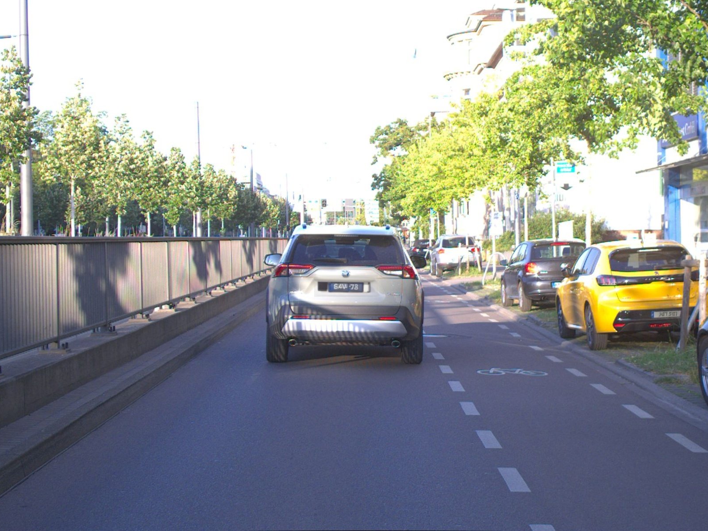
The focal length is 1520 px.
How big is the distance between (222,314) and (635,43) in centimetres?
952

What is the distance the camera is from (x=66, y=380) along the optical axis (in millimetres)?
12136

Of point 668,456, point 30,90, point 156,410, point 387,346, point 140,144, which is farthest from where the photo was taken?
point 140,144

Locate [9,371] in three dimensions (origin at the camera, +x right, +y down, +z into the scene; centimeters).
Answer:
(-255, 78, 1122)

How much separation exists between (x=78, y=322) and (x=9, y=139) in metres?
28.5

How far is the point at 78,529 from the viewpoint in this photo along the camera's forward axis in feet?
25.9

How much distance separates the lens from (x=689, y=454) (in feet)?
36.2

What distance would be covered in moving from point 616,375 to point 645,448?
6.31 metres

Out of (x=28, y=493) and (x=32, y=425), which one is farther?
(x=32, y=425)

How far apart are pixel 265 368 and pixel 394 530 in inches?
370

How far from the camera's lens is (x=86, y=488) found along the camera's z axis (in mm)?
9095

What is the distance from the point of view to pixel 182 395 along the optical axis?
14.4m

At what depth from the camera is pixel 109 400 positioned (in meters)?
12.6

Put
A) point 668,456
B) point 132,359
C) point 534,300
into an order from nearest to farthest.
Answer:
point 668,456
point 132,359
point 534,300

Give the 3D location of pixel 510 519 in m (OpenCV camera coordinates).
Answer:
(0.86, 1.38, 8.29)

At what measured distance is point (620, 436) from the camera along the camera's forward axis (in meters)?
11.9

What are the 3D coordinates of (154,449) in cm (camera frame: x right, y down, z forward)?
(-142, 129, 1076)

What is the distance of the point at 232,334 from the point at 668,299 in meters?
6.24

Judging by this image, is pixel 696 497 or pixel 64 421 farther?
pixel 64 421

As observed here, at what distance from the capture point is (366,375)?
16.7 meters

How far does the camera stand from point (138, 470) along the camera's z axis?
9713 millimetres

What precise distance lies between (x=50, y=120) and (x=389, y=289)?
87.8ft

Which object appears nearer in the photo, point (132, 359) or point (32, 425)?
point (32, 425)
